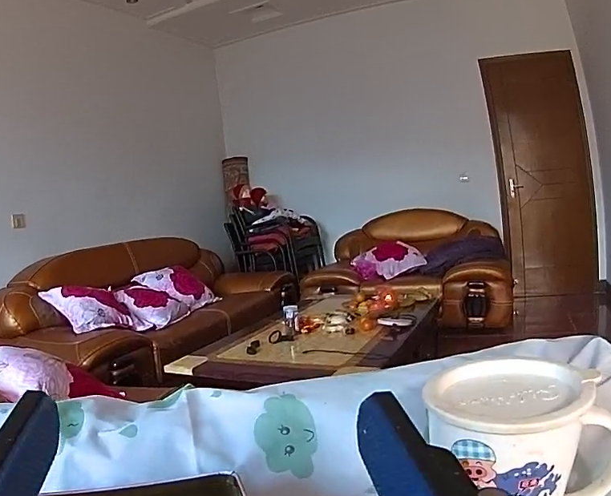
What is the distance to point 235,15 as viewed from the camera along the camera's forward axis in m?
4.149

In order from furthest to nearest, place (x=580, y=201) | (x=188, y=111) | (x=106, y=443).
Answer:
(x=188, y=111), (x=580, y=201), (x=106, y=443)

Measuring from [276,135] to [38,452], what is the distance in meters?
4.827

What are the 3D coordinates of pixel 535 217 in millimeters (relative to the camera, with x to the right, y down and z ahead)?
(2061, -279, 4047)

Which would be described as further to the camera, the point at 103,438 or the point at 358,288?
the point at 358,288

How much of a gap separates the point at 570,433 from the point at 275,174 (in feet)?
15.363

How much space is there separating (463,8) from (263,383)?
3.988 metres

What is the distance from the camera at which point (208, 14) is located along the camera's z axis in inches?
157.53

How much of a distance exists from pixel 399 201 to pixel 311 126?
3.618ft

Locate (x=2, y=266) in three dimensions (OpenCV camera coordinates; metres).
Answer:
(-1.779, 0.099, 2.517)

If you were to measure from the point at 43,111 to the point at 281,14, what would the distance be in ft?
8.010

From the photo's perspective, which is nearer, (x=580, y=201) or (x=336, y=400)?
(x=336, y=400)

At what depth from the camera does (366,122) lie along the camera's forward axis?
4.454m

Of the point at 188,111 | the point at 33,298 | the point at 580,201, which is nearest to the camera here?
the point at 33,298

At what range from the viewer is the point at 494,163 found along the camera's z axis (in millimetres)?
4116

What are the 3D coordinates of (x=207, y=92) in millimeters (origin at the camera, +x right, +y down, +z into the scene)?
(-948, -1581, 4746)

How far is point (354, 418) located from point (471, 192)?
13.646ft

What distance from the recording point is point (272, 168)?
4801mm

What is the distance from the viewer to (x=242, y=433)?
33.4cm

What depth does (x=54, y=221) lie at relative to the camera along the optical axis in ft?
9.577

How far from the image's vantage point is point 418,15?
4.188 metres

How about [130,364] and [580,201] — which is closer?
[130,364]

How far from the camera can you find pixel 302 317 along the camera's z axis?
7.135 feet
